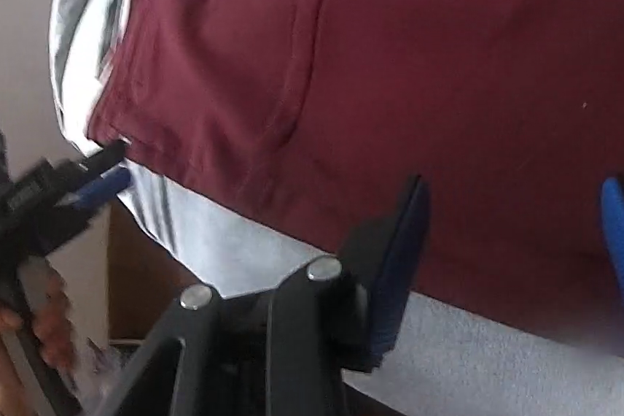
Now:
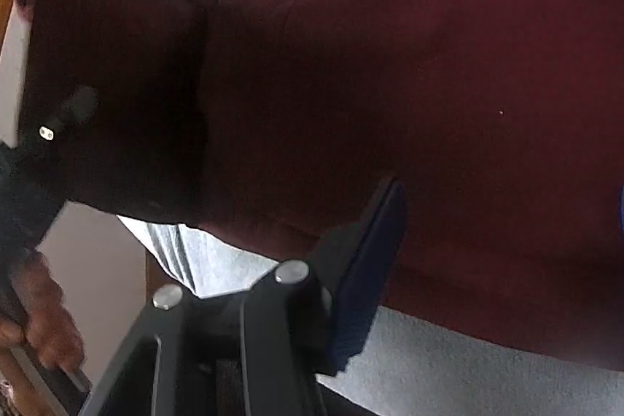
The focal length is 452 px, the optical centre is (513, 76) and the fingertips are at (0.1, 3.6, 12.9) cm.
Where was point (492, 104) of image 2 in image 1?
[565, 96]
